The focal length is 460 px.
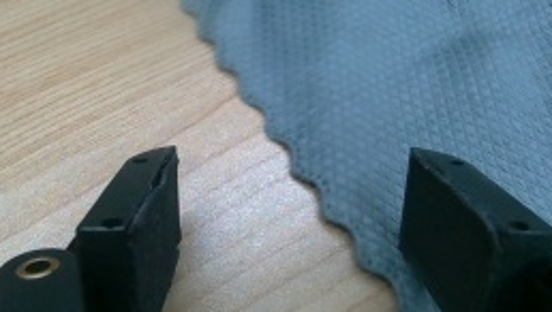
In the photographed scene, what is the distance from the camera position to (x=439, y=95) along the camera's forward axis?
0.13 metres

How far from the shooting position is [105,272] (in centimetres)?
6.6

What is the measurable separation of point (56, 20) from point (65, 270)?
4.12 inches

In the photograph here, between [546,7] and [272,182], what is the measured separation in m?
0.11

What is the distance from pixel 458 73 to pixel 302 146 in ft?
0.17

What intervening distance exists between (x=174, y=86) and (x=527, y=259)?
0.10 m

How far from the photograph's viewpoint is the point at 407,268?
0.336 feet

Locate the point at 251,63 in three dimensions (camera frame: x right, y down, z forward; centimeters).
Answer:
(-0.7, -2.7, 13.4)

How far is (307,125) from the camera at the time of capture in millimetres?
124

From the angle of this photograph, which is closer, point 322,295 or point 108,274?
point 108,274

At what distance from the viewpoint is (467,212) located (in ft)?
0.25

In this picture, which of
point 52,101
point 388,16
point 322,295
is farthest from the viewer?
point 388,16

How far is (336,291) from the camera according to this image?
0.10m

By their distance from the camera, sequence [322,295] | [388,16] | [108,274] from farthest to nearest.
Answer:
[388,16], [322,295], [108,274]

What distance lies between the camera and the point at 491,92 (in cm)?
13.4

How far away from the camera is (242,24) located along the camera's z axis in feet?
0.47

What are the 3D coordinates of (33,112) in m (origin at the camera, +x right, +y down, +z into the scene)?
(-0.066, -0.012, 0.121)

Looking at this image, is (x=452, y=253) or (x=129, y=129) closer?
(x=452, y=253)

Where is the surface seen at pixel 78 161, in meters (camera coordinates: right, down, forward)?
(-0.050, 0.001, 0.114)

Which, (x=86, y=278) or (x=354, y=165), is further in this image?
(x=354, y=165)

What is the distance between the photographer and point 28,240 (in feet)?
0.34

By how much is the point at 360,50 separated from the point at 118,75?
0.07 meters
